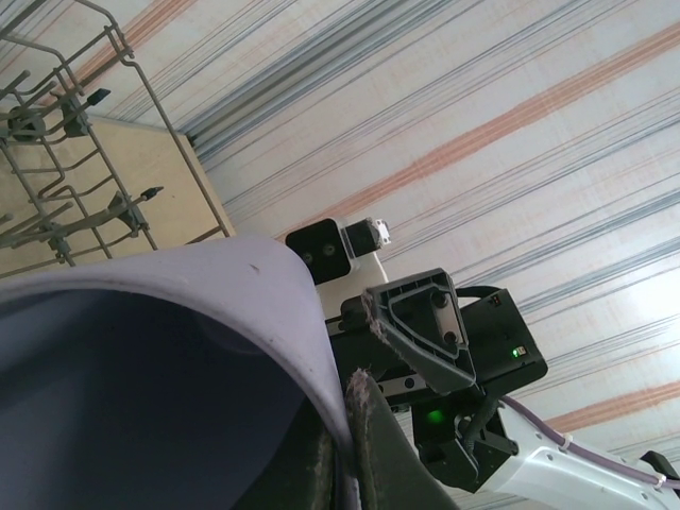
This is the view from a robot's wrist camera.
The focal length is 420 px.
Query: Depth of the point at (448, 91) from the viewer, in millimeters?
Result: About 694 mm.
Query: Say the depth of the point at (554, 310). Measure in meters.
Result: About 0.716 m.
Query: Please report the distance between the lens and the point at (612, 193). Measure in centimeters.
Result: About 66.4 cm.
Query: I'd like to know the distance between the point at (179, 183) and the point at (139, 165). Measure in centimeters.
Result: About 7.7 cm.
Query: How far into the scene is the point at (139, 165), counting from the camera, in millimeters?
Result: About 594 mm.
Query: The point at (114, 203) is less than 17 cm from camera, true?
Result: No.
